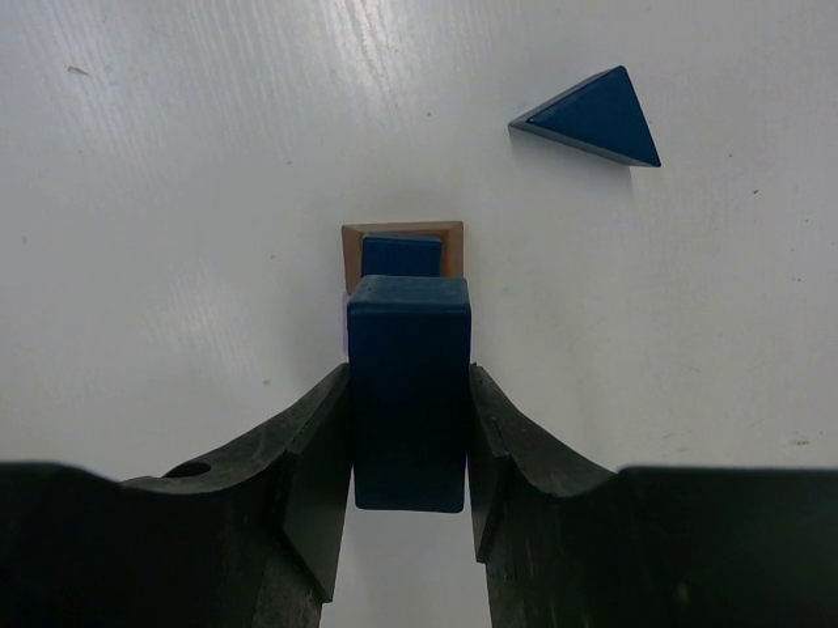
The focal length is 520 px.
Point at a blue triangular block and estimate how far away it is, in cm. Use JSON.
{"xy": [597, 118], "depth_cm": 18.7}
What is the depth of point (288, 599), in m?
0.079
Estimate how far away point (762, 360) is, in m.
0.259
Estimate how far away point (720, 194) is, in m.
0.230
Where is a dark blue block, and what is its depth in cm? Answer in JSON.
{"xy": [409, 321], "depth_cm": 12.2}
